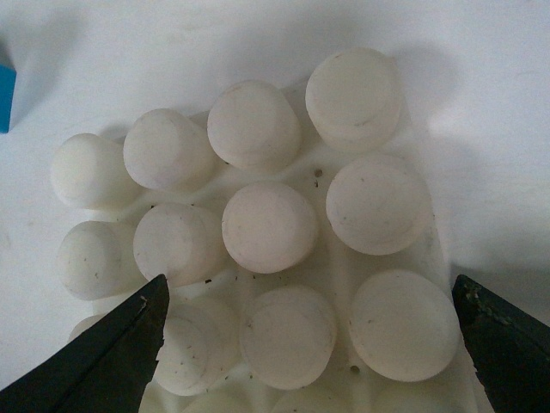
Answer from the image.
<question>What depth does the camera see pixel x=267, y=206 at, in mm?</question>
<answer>95 mm</answer>
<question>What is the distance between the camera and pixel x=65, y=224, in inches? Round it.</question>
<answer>6 in</answer>
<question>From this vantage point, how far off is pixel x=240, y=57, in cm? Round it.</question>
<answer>13 cm</answer>
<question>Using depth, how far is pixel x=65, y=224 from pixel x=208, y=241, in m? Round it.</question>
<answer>0.09 m</answer>
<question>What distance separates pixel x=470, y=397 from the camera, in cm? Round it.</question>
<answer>9 cm</answer>
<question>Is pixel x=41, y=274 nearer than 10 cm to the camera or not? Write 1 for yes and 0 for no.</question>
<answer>0</answer>
